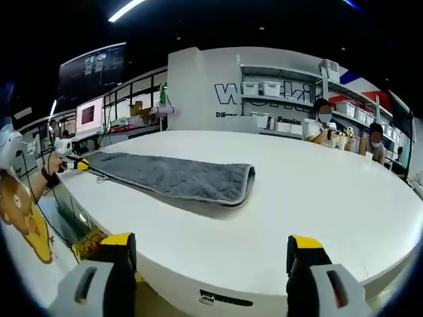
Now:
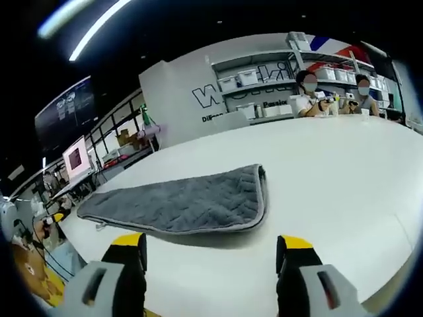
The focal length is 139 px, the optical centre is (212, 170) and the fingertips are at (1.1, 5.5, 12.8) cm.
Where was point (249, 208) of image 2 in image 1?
[233, 193]
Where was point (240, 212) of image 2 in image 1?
[225, 193]
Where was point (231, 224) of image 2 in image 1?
[217, 198]
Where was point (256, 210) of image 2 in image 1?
[238, 196]
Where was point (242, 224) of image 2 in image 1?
[224, 200]
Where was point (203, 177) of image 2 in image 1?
[204, 163]
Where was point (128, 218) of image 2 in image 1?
[130, 178]
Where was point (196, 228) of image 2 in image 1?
[189, 195]
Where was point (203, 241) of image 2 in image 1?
[193, 207]
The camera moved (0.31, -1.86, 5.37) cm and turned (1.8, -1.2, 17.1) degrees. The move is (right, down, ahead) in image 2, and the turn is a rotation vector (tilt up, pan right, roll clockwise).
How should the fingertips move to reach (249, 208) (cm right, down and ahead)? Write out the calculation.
Same point in image 1: (233, 193)
Lens distortion: too large to triangulate
Estimated depth: about 18.1 cm
Right of the camera: about 5.1 cm
Down from the camera: about 5.2 cm
From the fingertips = (right, down, depth) - fingertips = (5.1, 5.2, 18.1) - (1.1, 5.5, 12.8) = (4.0, -0.3, 5.3) cm
Would the fingertips close on that exact spot? no
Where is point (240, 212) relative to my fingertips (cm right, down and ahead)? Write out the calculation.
Same point in image 1: (225, 193)
Lens distortion: small
Corrected for the turn = (225, 193) rotated by (-1.8, 1.2, -17.1) degrees = (235, 192)
Disparity in y = 192 - 212 = -20 px
Pixels from centre = 192 - 170 = 22 px
Depth = (focal length * move down - pixels from centre * move ahead) / disparity = (139 * (-1.86) - 22 * 5.37) / (-20) = (-258.54 - 118.14) / (-20) = -376.68 / (-20) = 18.8 cm
Right of the camera: about 3.9 cm
Down from the camera: about 6.0 cm
From the fingertips = (right, down, depth) - fingertips = (3.9, 6.0, 18.8) - (1.1, 5.5, 12.8) = (2.8, 0.5, 6.0) cm
Would the fingertips close on that exact spot? no
